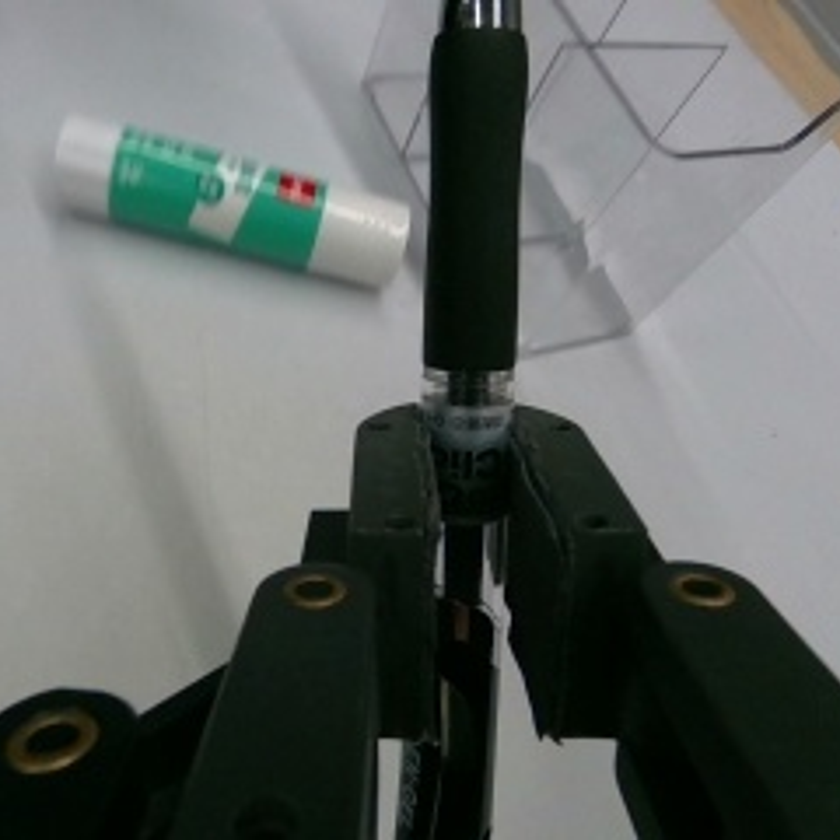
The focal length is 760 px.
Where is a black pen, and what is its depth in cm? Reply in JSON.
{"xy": [474, 194], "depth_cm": 9.3}
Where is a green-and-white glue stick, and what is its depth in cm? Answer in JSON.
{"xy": [229, 201], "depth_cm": 20.5}
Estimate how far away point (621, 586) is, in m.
0.075
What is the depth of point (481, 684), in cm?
9.3
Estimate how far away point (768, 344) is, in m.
0.282
